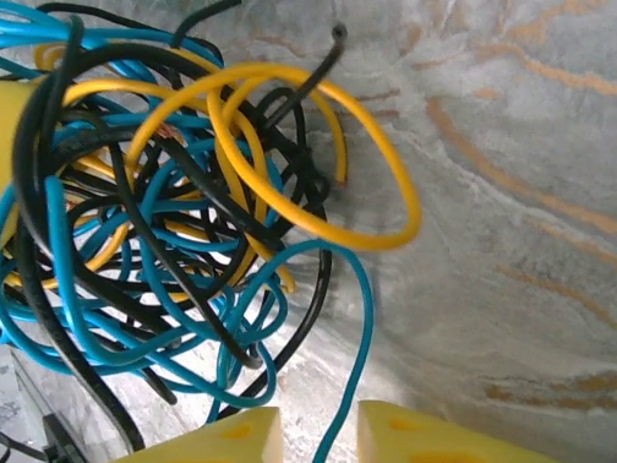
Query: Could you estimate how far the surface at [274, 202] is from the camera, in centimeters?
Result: 7.0 cm
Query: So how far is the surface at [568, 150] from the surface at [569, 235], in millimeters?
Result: 12 mm
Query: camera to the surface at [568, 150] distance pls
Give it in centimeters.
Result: 6.4 cm
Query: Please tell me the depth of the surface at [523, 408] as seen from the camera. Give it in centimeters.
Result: 7.6 cm
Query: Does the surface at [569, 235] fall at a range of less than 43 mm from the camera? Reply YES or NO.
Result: NO
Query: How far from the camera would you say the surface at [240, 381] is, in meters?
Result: 0.142 m
